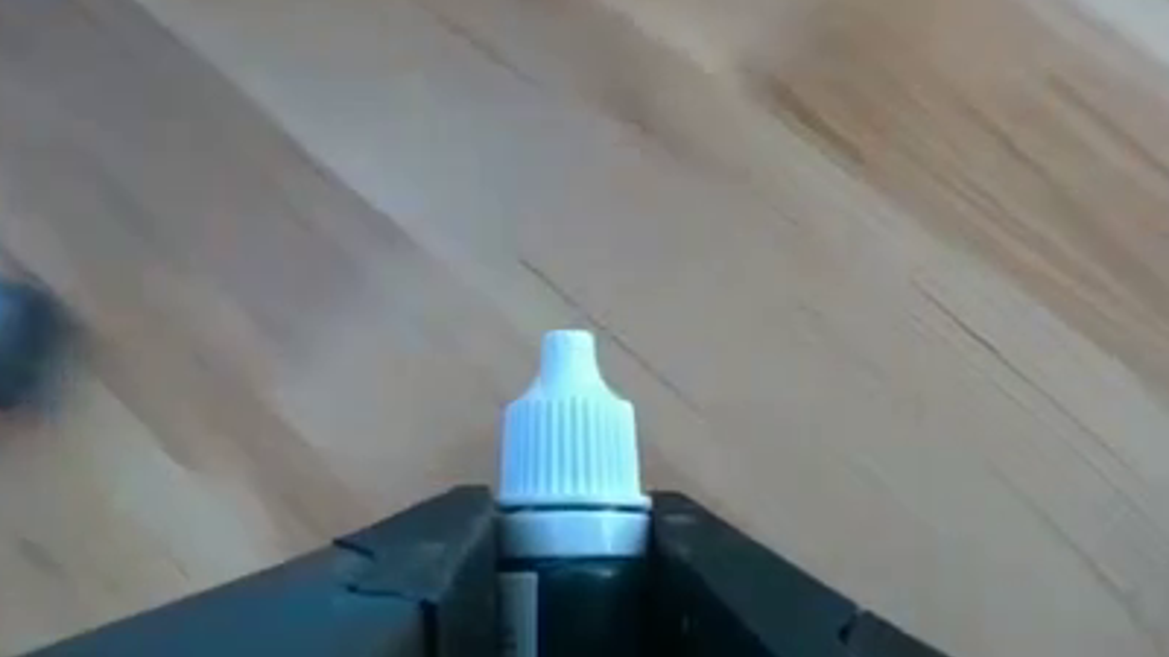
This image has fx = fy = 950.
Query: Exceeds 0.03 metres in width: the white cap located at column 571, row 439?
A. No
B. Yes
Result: A. No
